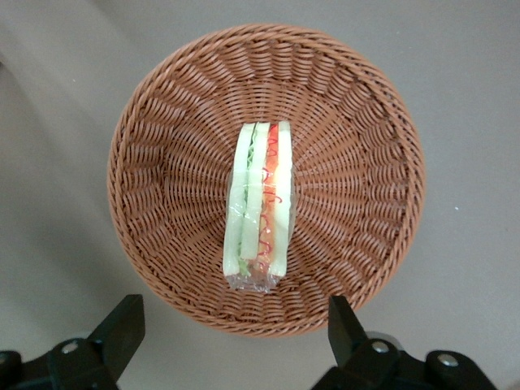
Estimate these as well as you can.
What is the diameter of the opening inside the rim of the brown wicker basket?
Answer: 274 mm
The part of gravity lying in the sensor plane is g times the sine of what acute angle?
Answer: 10°
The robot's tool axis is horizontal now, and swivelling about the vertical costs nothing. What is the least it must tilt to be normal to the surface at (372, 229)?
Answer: 27°
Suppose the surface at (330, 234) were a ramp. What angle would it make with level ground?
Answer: 6°
